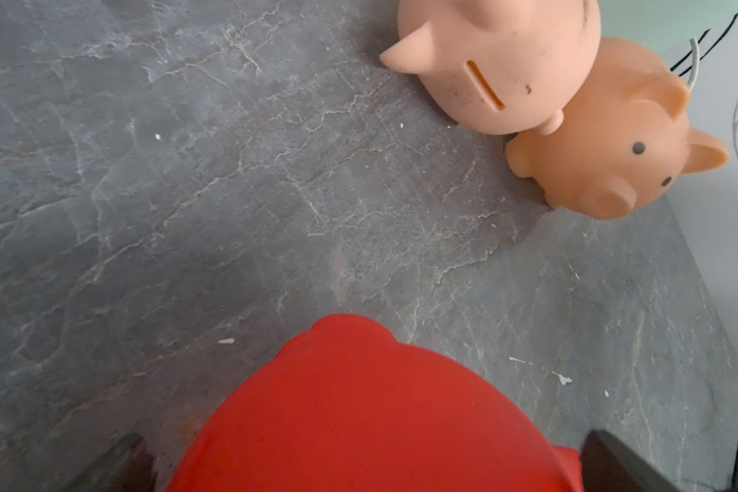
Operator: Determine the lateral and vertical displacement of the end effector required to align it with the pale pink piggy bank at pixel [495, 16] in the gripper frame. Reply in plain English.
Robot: Move 0.061 m right and 0.062 m up to align with the pale pink piggy bank at pixel [495, 16].
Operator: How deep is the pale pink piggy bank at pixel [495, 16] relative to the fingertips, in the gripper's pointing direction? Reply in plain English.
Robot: 0.156 m more.
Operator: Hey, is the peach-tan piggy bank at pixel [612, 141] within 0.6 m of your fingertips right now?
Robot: Yes
